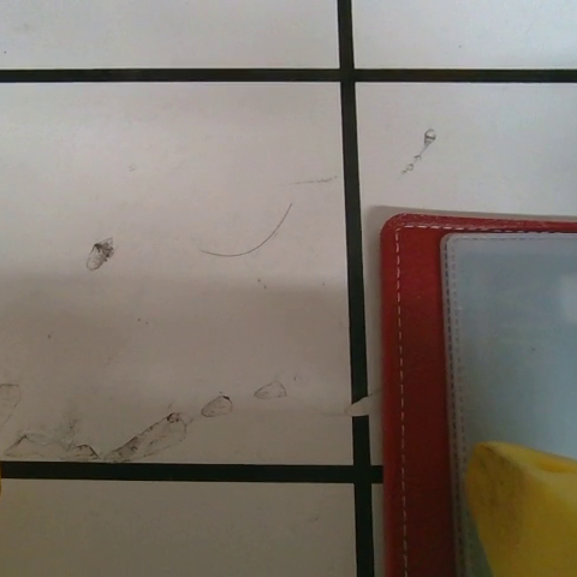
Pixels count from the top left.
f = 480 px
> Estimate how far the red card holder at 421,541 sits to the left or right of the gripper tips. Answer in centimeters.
right by 4.2 cm
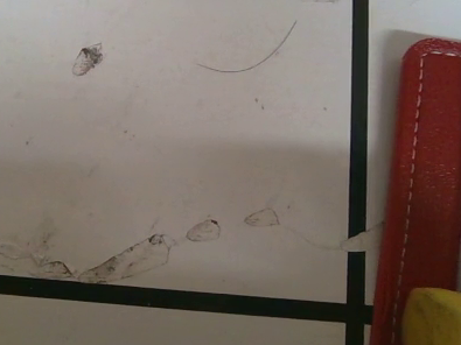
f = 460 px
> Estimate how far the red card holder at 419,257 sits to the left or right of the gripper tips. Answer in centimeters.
right by 5.1 cm
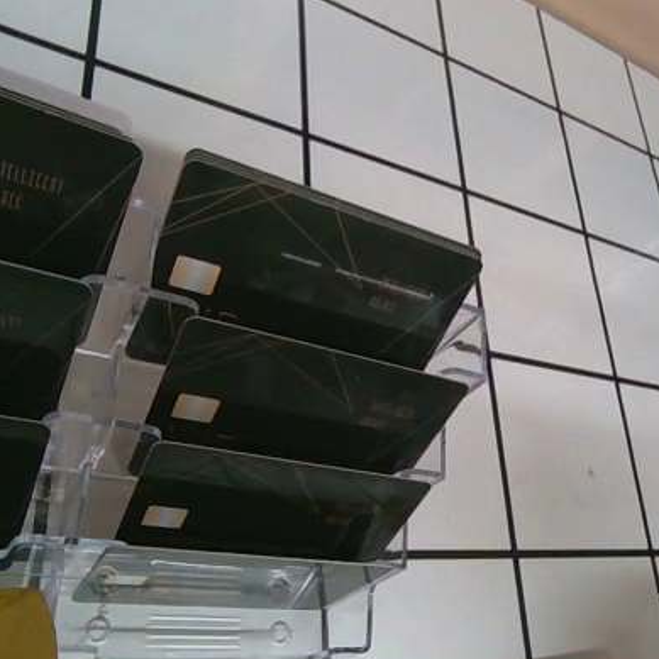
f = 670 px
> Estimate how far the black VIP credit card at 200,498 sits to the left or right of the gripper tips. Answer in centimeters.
left by 4.9 cm
